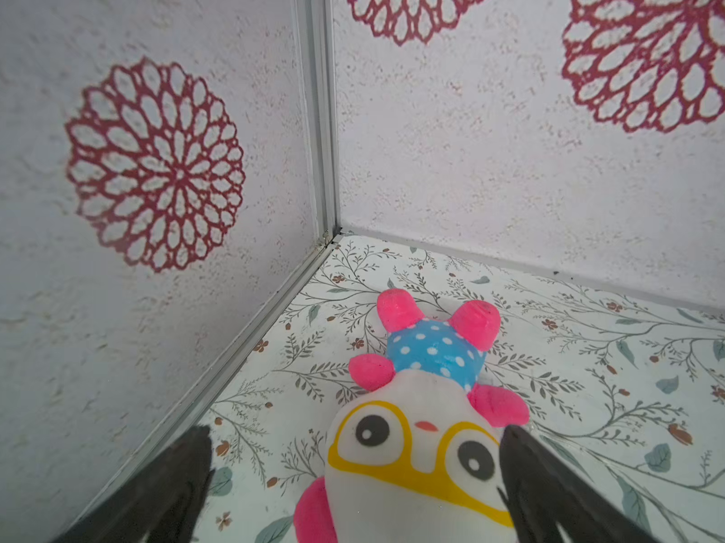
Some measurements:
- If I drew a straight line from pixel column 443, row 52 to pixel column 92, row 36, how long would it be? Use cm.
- ~35.8 cm
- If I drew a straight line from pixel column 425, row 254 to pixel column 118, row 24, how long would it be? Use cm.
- ~38.0 cm
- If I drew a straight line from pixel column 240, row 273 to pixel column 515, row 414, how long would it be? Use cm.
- ~31.6 cm
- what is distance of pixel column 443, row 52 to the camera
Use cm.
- ~38.6 cm
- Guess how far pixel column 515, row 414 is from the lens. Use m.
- ~0.208 m
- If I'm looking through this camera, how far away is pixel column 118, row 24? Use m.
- ~0.205 m
